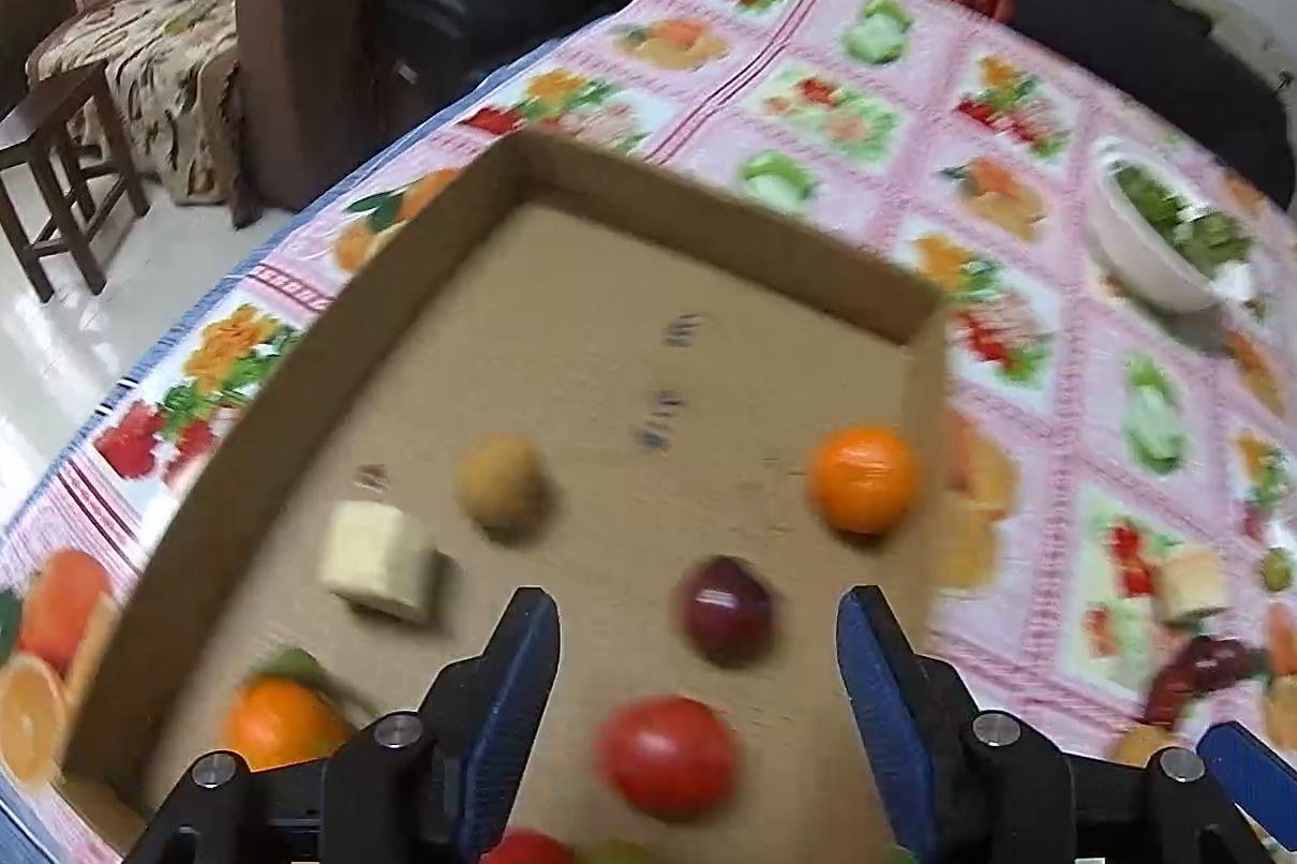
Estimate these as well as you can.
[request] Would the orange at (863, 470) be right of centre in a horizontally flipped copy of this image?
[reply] No
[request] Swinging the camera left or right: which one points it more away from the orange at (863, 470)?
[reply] Left
